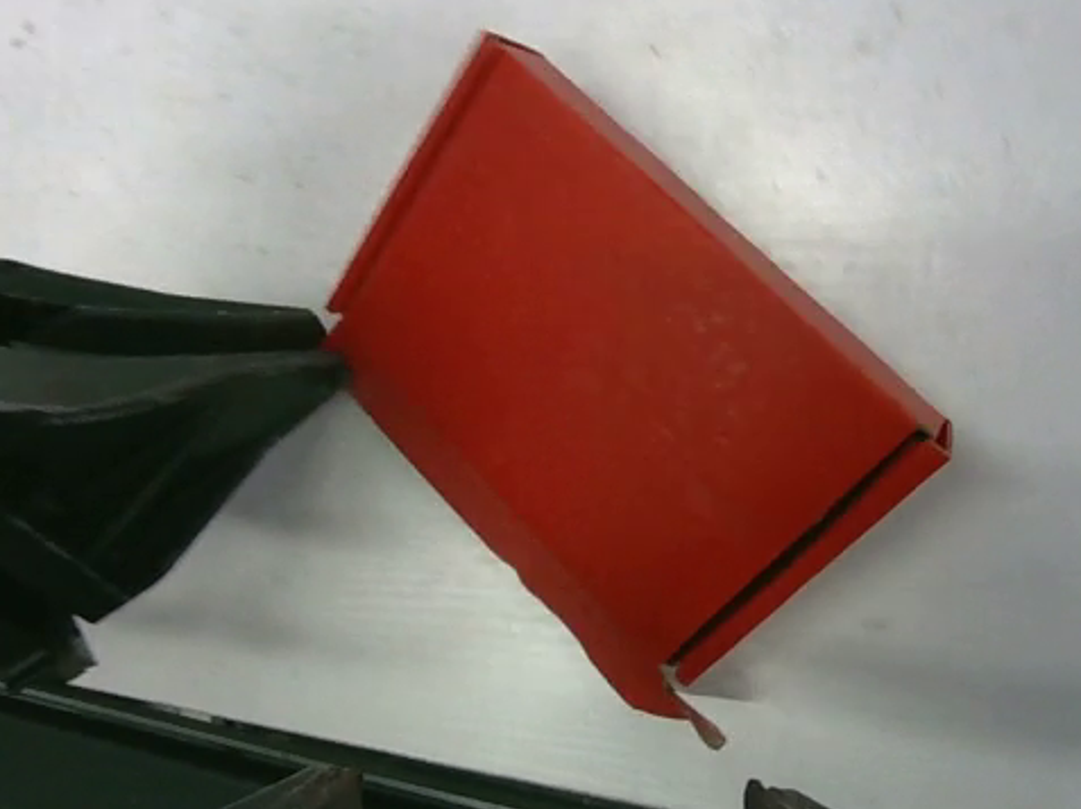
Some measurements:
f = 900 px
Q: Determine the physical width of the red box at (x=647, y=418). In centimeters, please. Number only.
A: 13.4
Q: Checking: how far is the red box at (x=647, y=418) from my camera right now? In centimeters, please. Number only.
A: 20.1
